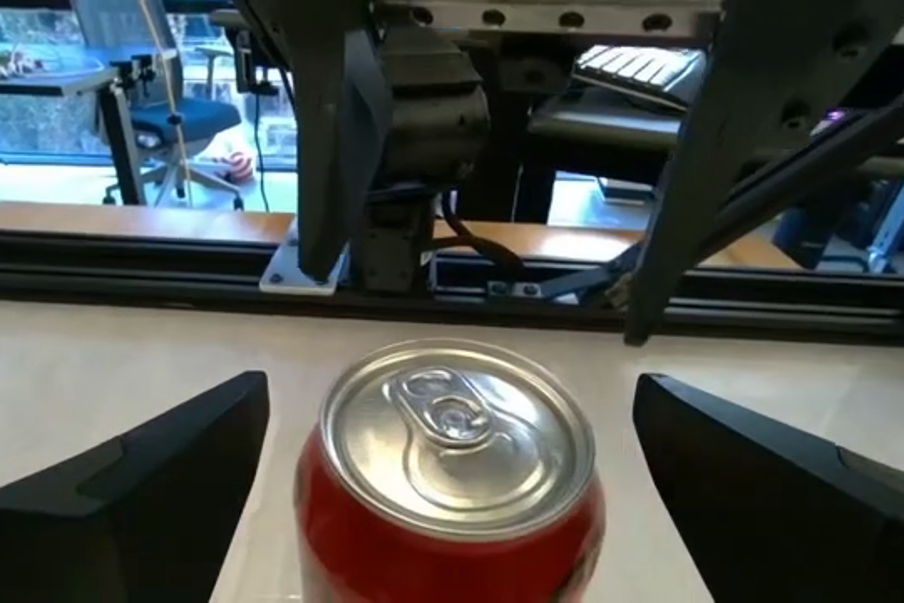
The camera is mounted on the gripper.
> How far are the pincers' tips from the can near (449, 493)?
0.022 metres
